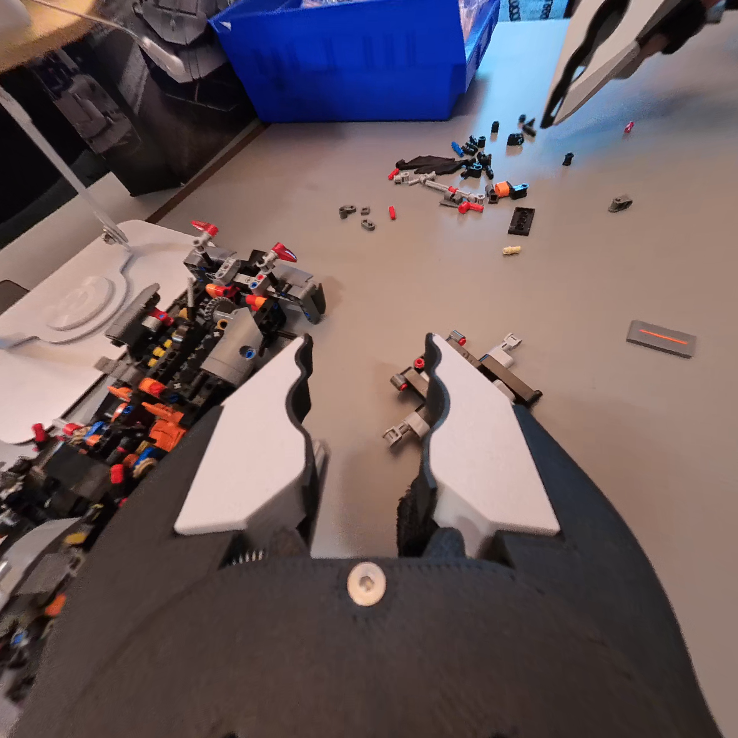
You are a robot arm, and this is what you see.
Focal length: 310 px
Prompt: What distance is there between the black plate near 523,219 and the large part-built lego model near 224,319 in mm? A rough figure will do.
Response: Roughly 249mm

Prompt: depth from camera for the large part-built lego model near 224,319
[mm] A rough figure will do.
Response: Roughly 208mm

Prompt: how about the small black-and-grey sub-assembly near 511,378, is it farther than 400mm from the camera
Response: No

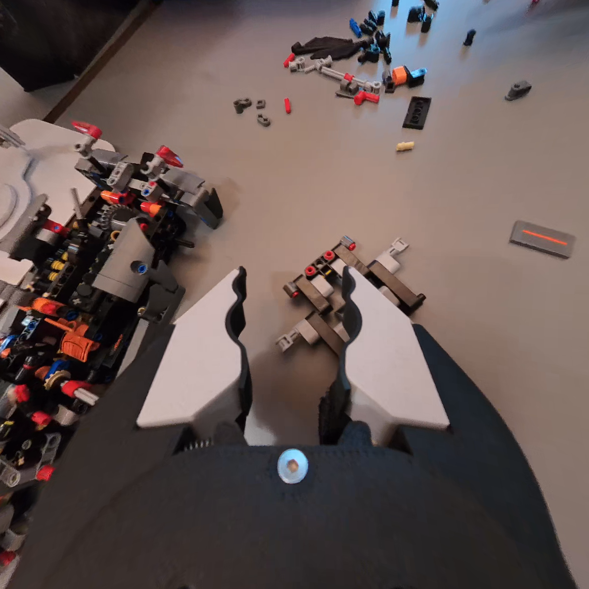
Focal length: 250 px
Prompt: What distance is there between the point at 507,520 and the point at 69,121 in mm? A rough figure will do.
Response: Roughly 435mm

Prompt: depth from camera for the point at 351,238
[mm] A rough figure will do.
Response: Roughly 179mm

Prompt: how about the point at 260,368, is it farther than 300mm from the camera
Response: No

